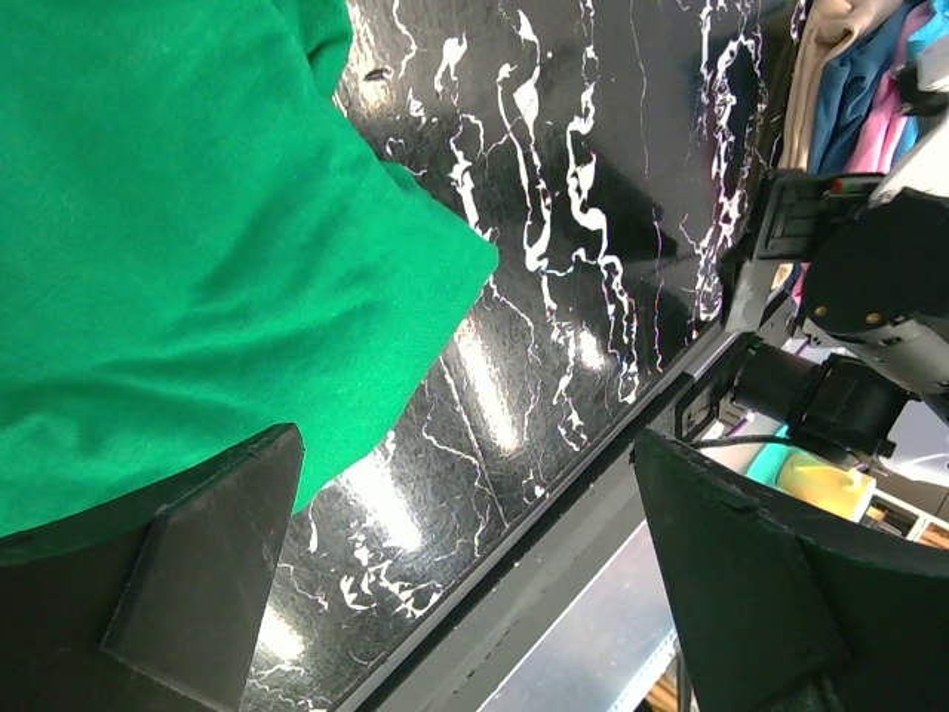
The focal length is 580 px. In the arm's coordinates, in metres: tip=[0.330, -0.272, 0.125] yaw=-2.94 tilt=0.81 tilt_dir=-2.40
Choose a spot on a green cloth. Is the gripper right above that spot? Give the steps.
Green cloth: at (218, 270)
Going straight down, the gripper lands at: (339, 350)
Offset right in the picture ≈ -0.030 m
Offset up in the picture ≈ 0.032 m
Picture right, in the arm's axes = (cos(yaw), sin(yaw)) = (cos(-2.94), sin(-2.94)) = (-0.980, -0.200)
Picture up, in the arm's axes = (-sin(yaw), cos(yaw)) = (0.200, -0.980)
Move = offset right · picture right + offset up · picture up = -0.030 · (-0.980, -0.200) + 0.032 · (0.200, -0.980) = (0.036, -0.025) m
Goal = tip + move = (0.330, -0.272) + (0.036, -0.025) = (0.366, -0.297) m
Distance to move = √(0.036² + (-0.025)²) = 0.044 m
Lined up (within 0.02 m)? 0.044 ≥ 0.02, so no
